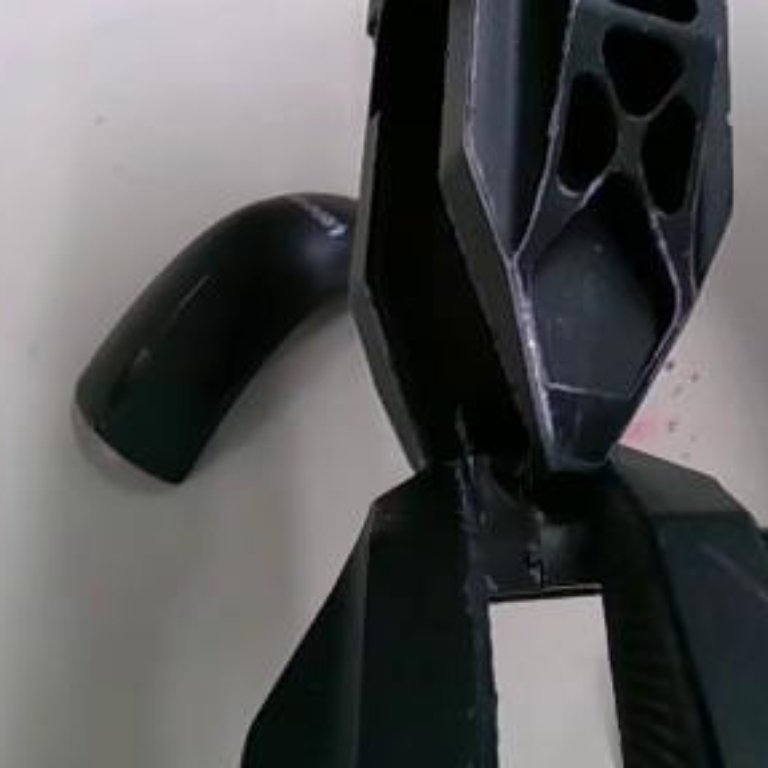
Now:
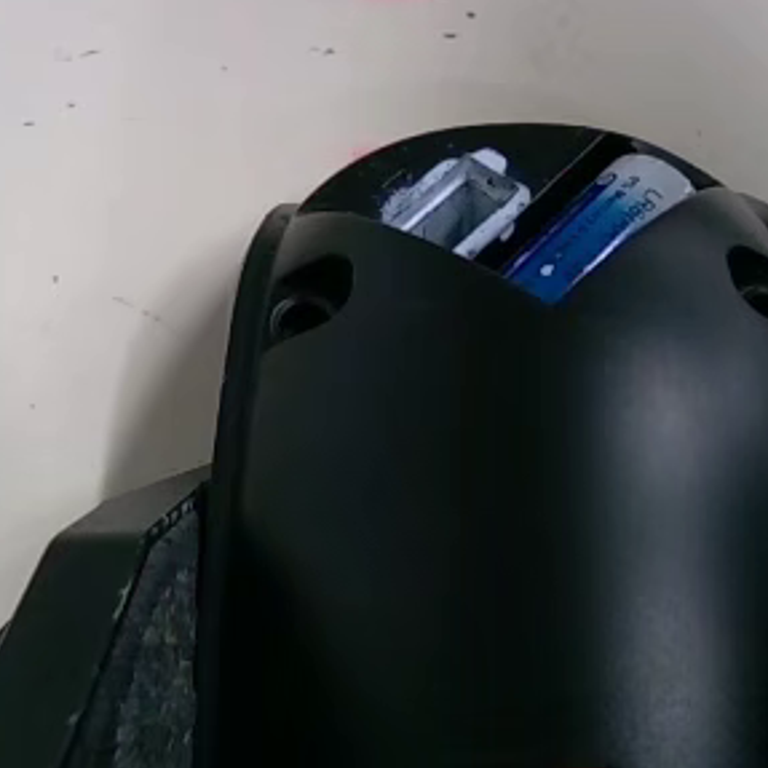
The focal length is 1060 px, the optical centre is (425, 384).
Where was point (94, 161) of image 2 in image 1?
hidden
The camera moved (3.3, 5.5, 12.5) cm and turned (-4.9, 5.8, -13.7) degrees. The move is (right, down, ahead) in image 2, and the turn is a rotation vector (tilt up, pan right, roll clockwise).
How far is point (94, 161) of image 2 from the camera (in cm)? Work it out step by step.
Match in image 1: hidden, so can't triangulate
Estimated depth: about 13.2 cm
